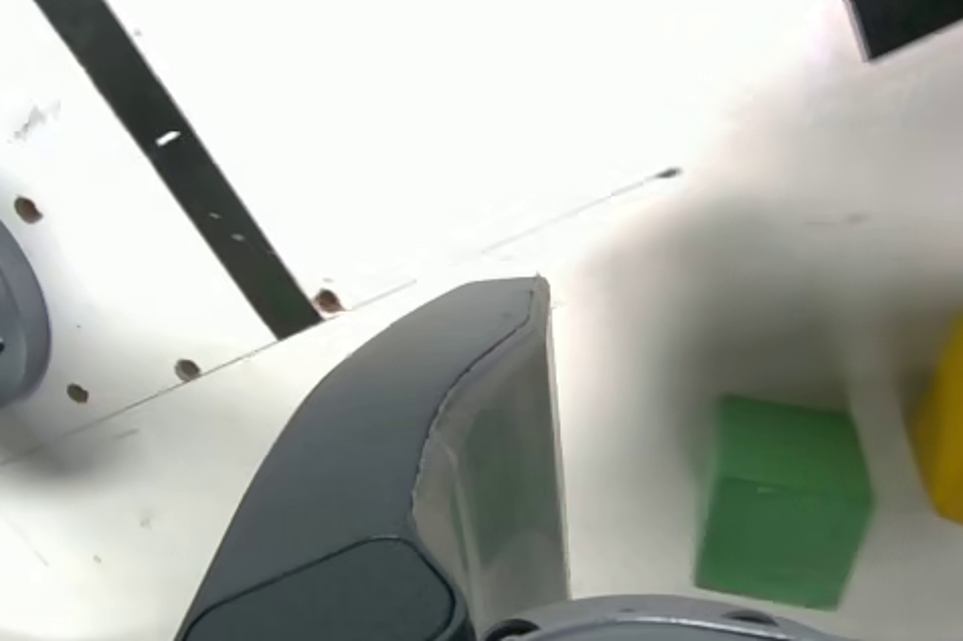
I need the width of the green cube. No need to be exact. 4 cm
